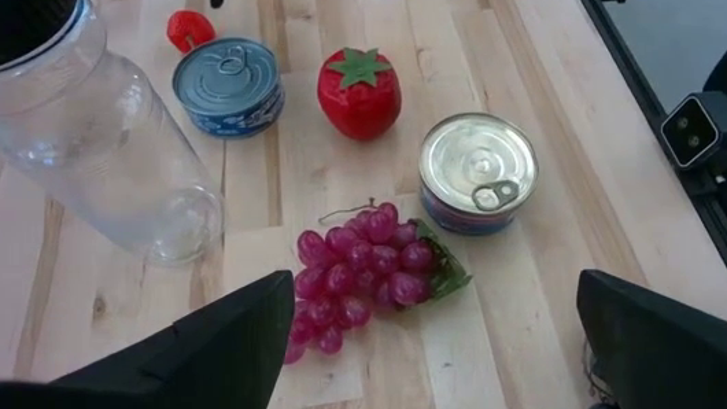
Depth-wise, along the approach, the can at (479,164) lies in front of the fingers by 21.1 centimetres.
The can at (479,164) is positioned to the gripper's right.
